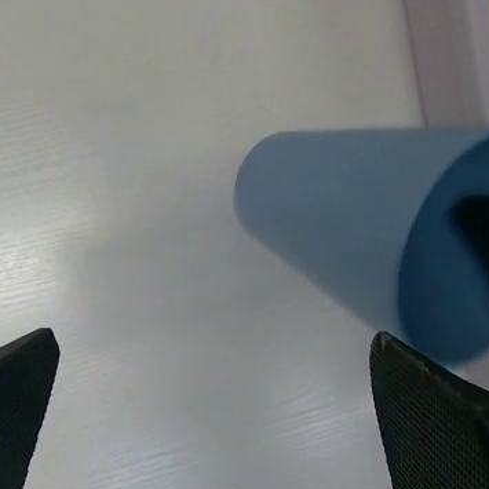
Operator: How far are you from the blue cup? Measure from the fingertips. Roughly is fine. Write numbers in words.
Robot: eight centimetres
